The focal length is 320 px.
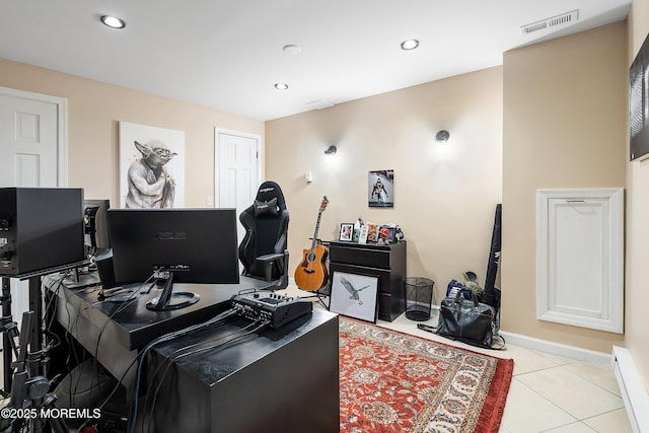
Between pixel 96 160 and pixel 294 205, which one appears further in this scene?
pixel 294 205

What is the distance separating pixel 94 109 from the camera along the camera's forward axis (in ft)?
11.2

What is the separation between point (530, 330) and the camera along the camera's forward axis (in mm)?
2688

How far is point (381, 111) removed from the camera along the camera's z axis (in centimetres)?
385

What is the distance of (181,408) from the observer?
1019 mm

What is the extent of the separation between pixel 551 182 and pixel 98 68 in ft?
13.8

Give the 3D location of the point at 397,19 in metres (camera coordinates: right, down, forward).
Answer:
(0.52, -1.41, 2.29)

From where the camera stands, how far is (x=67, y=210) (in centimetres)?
150

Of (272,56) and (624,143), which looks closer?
(624,143)

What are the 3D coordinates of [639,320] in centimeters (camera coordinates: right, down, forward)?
(189, 63, 193)

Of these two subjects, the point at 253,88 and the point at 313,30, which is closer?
the point at 313,30

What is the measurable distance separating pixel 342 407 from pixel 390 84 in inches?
123

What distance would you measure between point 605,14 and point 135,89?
4385mm

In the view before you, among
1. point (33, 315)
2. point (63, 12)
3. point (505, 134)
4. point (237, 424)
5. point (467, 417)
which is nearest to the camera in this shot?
point (237, 424)

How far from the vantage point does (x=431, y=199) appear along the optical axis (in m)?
3.53

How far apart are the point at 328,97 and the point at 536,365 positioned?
11.2ft

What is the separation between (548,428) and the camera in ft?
5.75

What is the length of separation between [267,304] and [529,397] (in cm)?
187

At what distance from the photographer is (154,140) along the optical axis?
388cm

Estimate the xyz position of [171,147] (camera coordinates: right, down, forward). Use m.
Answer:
(-1.93, -0.87, 4.05)

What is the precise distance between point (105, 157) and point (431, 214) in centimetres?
364

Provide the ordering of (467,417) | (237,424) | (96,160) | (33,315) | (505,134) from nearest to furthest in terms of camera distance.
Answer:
(237,424) → (33,315) → (467,417) → (505,134) → (96,160)

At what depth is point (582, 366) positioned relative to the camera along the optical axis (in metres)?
2.39
